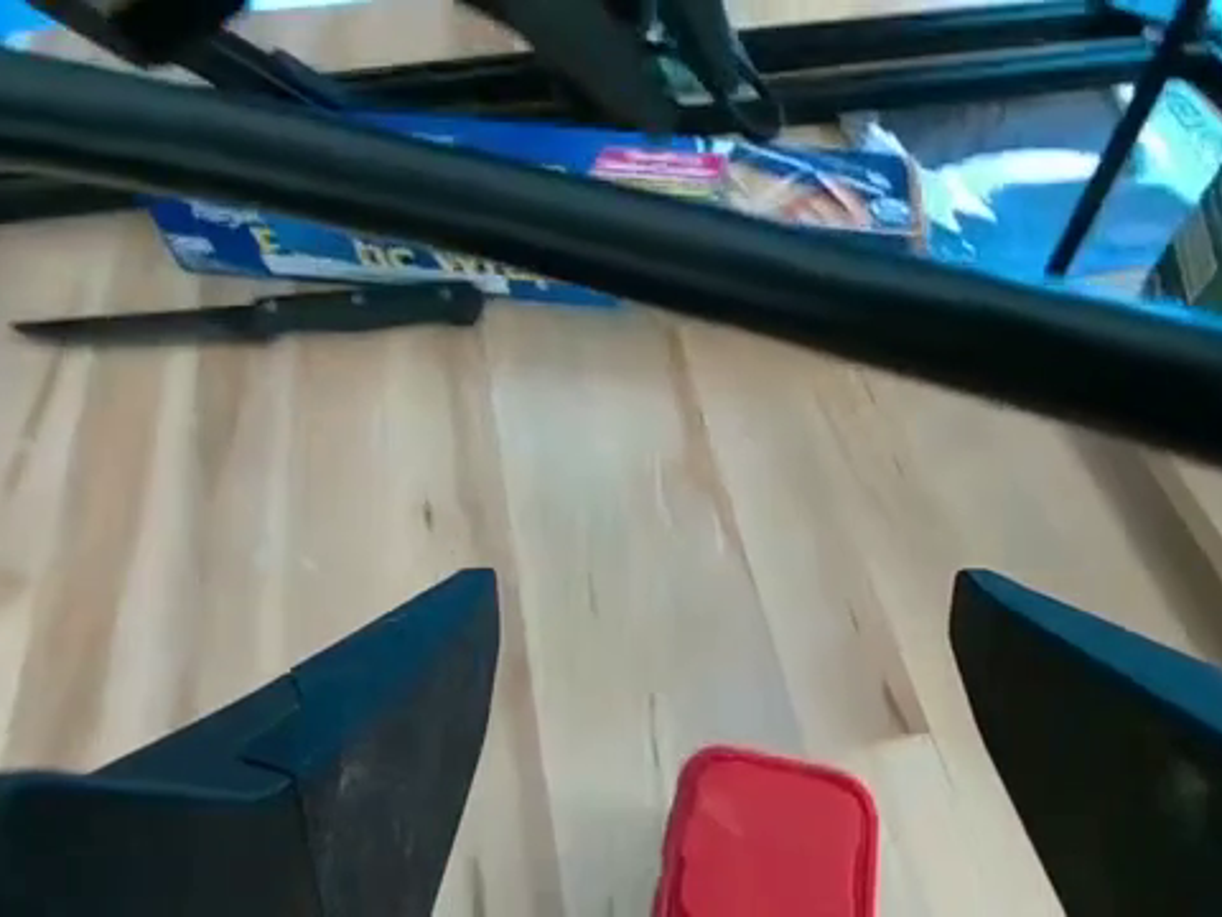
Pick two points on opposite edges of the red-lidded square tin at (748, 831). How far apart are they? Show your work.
Actual span ~ 4.9 cm
Opposite edges: (665, 831), (879, 831)
Apparent span = 879 - 665 = 214 px
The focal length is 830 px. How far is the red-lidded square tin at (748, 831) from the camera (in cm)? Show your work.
Distance = focal length * actual span / apparent span = 830 * 4.9 / 214 = 19.0 cm
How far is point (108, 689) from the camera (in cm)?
28.7
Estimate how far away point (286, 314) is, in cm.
37.9
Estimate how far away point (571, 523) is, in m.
0.326
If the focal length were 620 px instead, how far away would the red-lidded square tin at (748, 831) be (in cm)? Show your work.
Distance = focal length * actual span / apparent span = 620 * 4.9 / 214 = 14.2 cm
